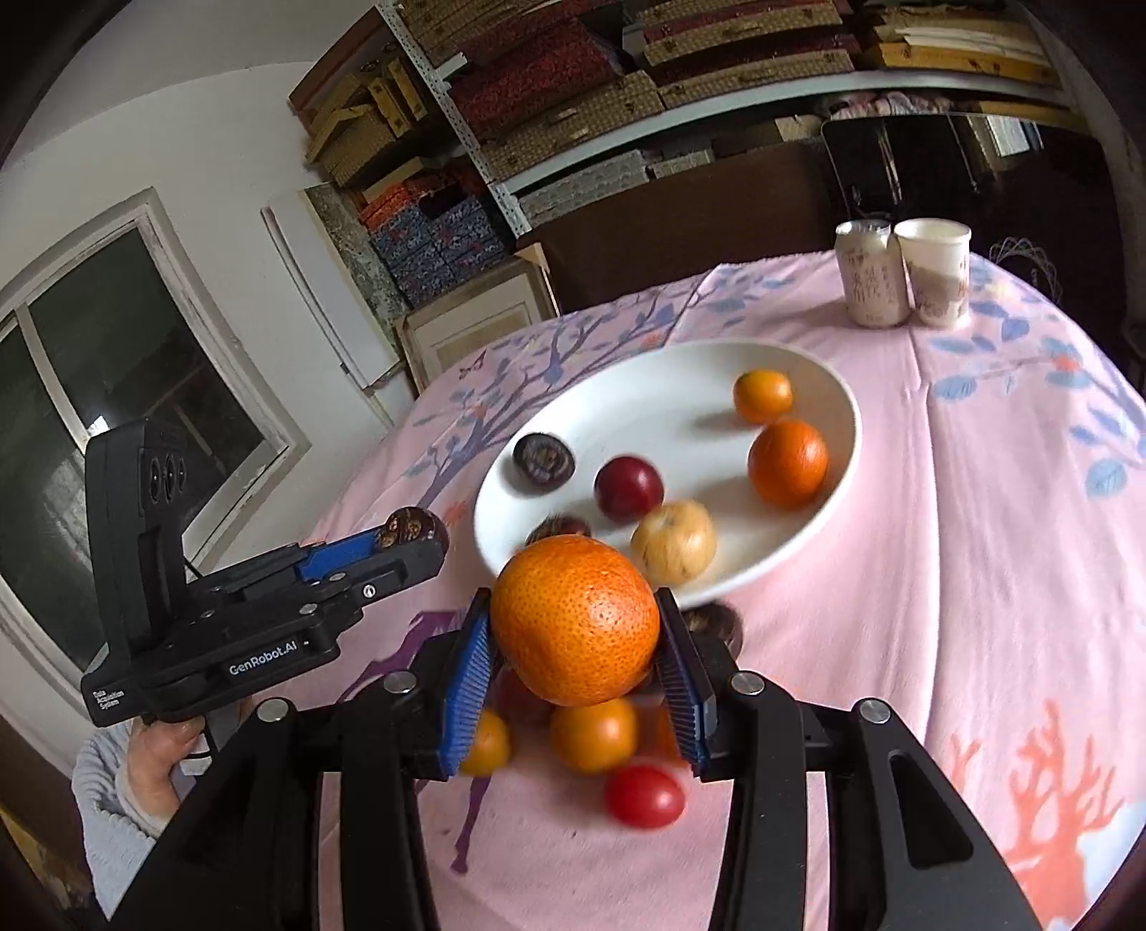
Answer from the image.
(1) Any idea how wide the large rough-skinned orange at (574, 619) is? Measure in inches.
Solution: 1.5 inches
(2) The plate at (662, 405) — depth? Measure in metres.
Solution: 0.348 metres
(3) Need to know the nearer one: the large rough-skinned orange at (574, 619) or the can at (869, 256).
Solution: the large rough-skinned orange
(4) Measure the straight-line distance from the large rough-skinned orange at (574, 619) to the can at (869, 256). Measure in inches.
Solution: 14.7 inches
